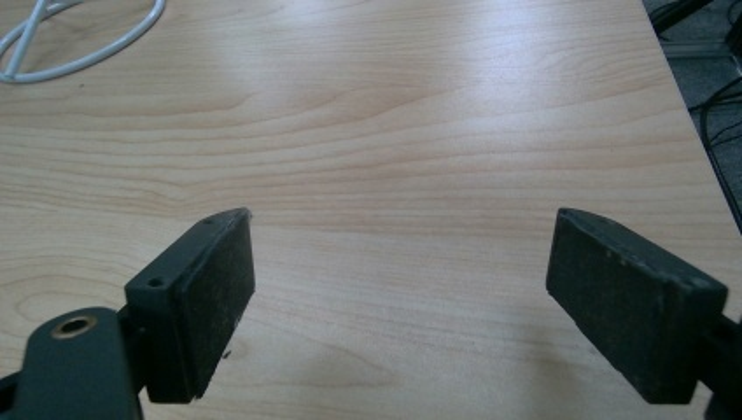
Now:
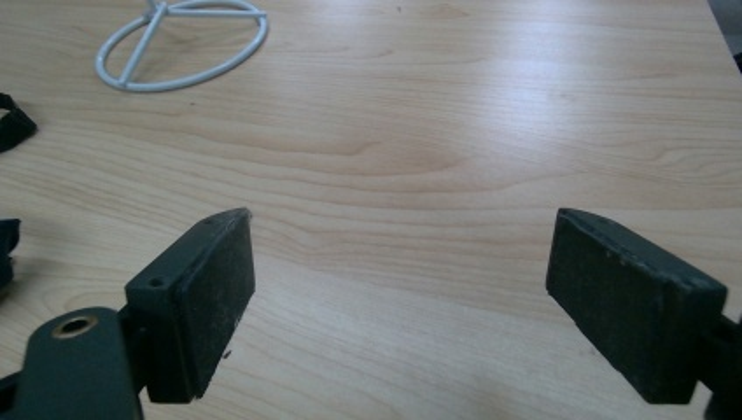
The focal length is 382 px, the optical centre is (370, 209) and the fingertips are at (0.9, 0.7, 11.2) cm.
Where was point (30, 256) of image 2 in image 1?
out of view
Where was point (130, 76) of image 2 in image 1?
[18, 67]
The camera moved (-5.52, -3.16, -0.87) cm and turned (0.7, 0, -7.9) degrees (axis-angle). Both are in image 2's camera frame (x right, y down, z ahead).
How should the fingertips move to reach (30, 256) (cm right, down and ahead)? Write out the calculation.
Match in image 1: out of view, so can't triangulate
Estimated depth ≈ 19.0 cm
Right of the camera ≈ -17.1 cm
Down from the camera ≈ 2.4 cm
Offset = (right, down, depth) - fingertips = (-17.1, 2.4, 19.0) - (0.9, 0.7, 11.2) = (-18.0, 1.7, 7.8) cm
Would the fingertips close on that exact spot? no
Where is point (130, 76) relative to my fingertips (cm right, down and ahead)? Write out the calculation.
Match in image 1: (18, 67)
Lens distortion: small
Without the rotation = (18, 67) rotated by (-0.7, 0, 7.9) degrees = (42, 26)
Disparity in x = 42 - 130 = -88 px
Pixels from centre = 42 - 370 = -328 px
Depth = (focal length × move right - pixels from centre × move ahead) / disparity = (382 × (-5.52) - (-328) × (-0.87)) / (-88) = (-2108.64 - 285.36) / (-88) = -2394 / (-88) = 27.2 cm
Right of the camera ≈ -17.2 cm
Down from the camera ≈ -9.7 cm
Offset = (right, down, depth) - fingertips = (-17.2, -9.7, 27.2) - (0.9, 0.7, 11.2) = (-18.1, -10.4, 16.0) cm
Would the fingertips close on that exact spot? no
